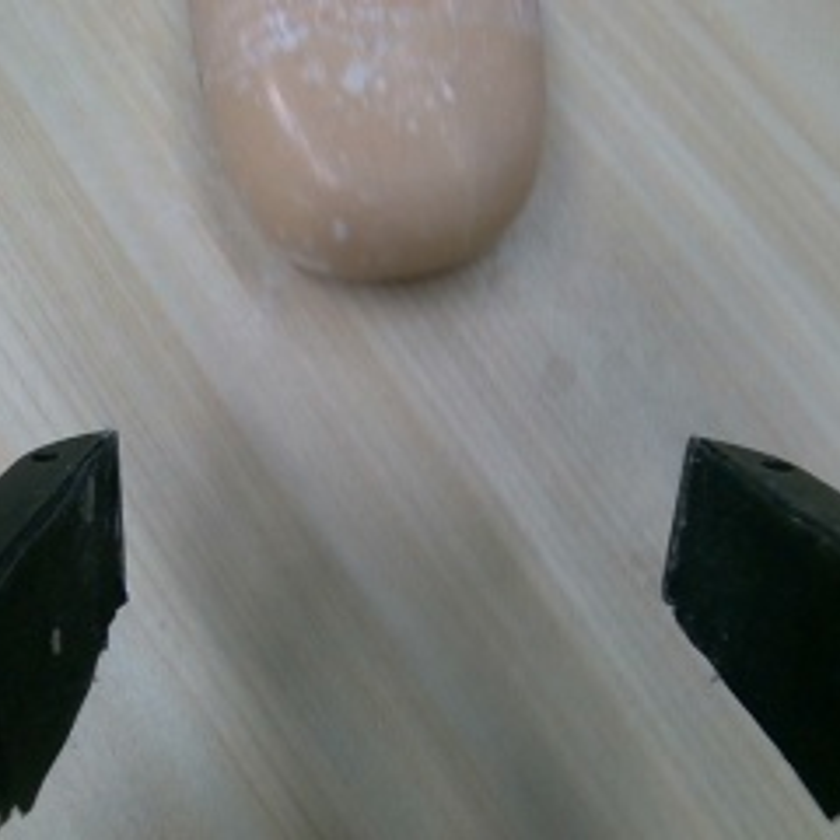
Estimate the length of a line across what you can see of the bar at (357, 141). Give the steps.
Physical size ≈ 5.3 cm
Edge pixels: (215, 141), (540, 141)
Size in pixels = 540 - 215 = 325 px
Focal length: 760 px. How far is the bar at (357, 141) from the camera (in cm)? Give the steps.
Depth = focal length × physical size / size in pixels = 760 × 5.3 / 325 = 12.4 cm
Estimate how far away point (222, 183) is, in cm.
14.2
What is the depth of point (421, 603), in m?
0.136
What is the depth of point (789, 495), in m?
0.077
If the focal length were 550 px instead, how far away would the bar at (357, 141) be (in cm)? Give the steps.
Depth = focal length × physical size / size in pixels = 550 × 5.3 / 325 = 9.0 cm
